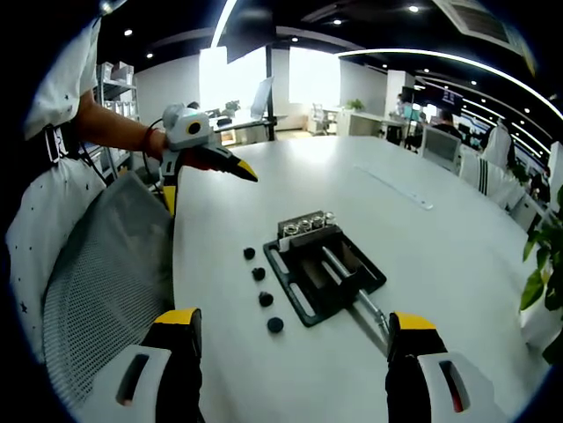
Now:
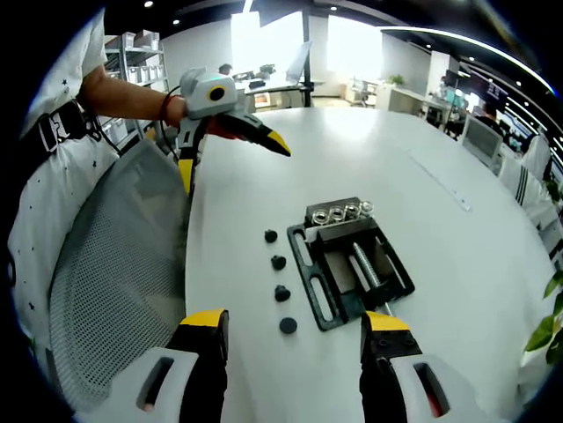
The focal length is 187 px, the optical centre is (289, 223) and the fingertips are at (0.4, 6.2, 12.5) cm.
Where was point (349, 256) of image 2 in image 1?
[321, 261]
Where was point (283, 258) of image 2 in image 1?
[262, 269]
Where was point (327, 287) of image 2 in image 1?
[306, 289]
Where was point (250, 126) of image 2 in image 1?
[222, 157]
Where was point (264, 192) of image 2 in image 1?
[238, 216]
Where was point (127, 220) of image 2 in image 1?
[115, 245]
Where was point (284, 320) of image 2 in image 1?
[270, 320]
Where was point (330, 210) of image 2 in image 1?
[298, 223]
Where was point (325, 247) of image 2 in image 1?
[299, 256]
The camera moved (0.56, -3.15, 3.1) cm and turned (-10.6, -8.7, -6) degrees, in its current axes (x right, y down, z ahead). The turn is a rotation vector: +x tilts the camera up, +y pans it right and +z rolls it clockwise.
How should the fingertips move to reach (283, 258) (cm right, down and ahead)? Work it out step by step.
In image 1: (262, 269)
Lens distortion: small
With the camera's turn undone = (262, 269) rotated by (10.6, 8.7, 6) degrees = (288, 232)
Shift in y = 232 - 258 = -26 px
Pixels from centre = 232 - 223 = 9 px
Depth = (focal length · move down - pixels from centre · move ahead) / shift = (187 · (-3.15) - 9 · 3.1) / (-26) = (-589.05 - 27.9) / (-26) = -616.95 / (-26) = 23.7 cm
Right of the camera = (x - centre x) · depth / focal length = (283 - 289) · 23.7 / 187 = -0.8 cm
Down from the camera = (y - centre y) · depth / focal length = (258 - 223) · 23.7 / 187 = 4.4 cm
Offset = (right, down, depth) - fingertips = (-0.8, 4.4, 23.7) - (0.4, 6.2, 12.5) = (-1.2, -1.8, 11.2) cm
Between the fingers? no
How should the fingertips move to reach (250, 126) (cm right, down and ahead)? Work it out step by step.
In image 1: (222, 157)
Lens distortion: too large to triangulate
Depth by eye ≈ 26.6 cm
Right of the camera ≈ -6.2 cm
Down from the camera ≈ -15.5 cm
Offset = (right, down, depth) - fingertips = (-6.2, -15.5, 26.6) - (0.4, 6.2, 12.5) = (-6.6, -21.7, 14.1) cm
Between the fingers? no
